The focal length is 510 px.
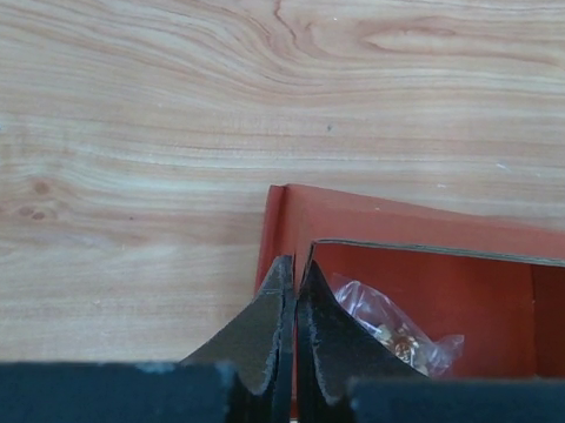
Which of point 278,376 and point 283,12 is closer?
point 278,376

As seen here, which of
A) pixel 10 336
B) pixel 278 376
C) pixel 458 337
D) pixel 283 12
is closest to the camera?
pixel 278 376

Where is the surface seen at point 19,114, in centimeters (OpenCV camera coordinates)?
(-10.8, -4.0, 21.1)

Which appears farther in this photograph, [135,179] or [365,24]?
[365,24]

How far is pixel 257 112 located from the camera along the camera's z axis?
225 mm

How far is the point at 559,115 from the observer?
24.6 cm

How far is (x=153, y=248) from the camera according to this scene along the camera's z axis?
8.15 inches

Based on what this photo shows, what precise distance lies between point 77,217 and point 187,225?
0.044m

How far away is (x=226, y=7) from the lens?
23.3 cm

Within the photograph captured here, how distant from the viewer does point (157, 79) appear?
0.222m

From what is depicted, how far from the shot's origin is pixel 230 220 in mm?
213

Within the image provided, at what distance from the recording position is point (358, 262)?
21.3cm

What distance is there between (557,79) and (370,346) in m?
0.223

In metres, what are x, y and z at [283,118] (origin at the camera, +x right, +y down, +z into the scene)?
(0.000, -0.041, 0.226)

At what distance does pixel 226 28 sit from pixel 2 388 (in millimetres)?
219

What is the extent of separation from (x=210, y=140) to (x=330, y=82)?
2.41 inches

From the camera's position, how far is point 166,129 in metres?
0.218

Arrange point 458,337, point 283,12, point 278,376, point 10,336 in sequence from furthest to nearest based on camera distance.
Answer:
point 283,12 → point 458,337 → point 10,336 → point 278,376

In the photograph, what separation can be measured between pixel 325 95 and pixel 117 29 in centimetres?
9.6

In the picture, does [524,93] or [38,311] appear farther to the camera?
[524,93]

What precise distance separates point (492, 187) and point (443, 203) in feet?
0.087

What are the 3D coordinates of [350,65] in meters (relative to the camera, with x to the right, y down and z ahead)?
(0.032, -0.068, 0.236)

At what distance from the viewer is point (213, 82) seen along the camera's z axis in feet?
0.737
